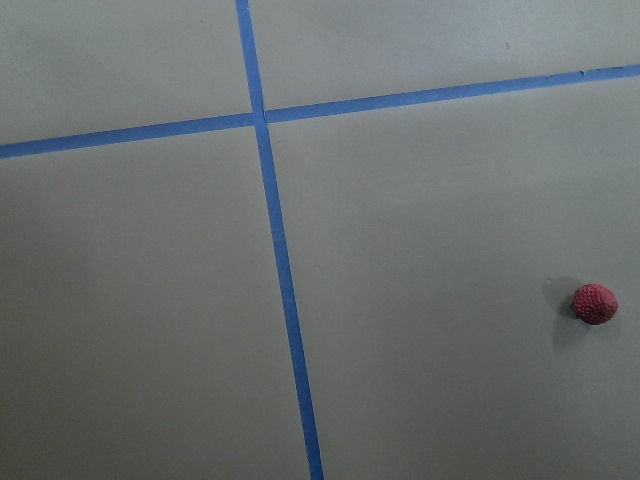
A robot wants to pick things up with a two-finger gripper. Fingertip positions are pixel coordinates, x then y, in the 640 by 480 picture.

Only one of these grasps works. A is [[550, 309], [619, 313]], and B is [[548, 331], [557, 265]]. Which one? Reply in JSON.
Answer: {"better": "A", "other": "misses"}

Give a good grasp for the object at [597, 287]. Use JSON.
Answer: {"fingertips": [[582, 335], [589, 270]]}

